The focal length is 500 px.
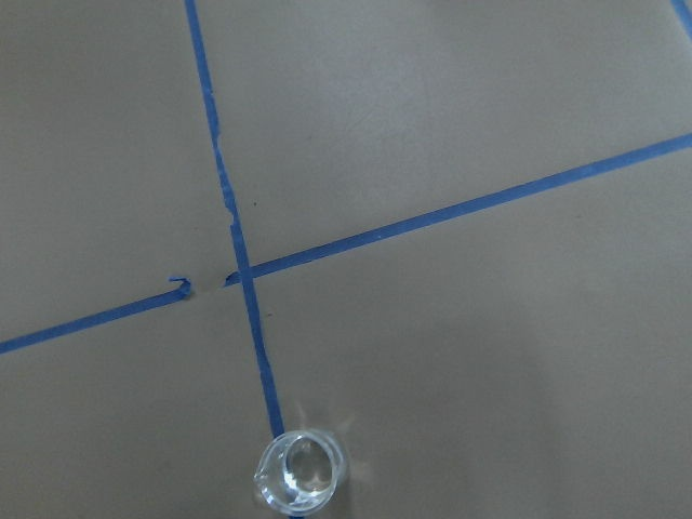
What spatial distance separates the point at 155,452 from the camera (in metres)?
0.386

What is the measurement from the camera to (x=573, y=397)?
35.1cm

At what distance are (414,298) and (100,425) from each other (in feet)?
0.883

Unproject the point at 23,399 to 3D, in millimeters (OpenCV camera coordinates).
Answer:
(-268, 118, 413)

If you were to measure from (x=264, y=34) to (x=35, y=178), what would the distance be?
251 millimetres

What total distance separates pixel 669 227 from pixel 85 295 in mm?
468

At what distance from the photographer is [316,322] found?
391 mm

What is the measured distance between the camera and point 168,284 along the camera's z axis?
41.7cm

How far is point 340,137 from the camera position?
1.396 feet

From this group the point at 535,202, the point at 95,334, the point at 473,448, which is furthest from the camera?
the point at 95,334

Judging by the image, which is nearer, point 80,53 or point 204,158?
point 204,158

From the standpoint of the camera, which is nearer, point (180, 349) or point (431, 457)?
point (431, 457)

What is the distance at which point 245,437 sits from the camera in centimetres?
37.8

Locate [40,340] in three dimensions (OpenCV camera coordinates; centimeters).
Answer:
(-26.0, 7.0, 42.3)

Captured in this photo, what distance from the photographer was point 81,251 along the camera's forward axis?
1.434ft

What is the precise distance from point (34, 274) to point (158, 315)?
127 mm

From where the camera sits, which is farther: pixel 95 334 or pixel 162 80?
pixel 162 80

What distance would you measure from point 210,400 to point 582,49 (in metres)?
0.414

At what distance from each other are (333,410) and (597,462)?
7.29 inches

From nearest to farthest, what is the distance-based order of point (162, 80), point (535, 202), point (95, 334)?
point (535, 202) < point (95, 334) < point (162, 80)

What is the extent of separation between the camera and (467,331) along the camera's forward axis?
37.2 cm

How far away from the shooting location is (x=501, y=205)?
1.282ft

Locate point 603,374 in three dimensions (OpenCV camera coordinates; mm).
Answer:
(181, 82, 352)
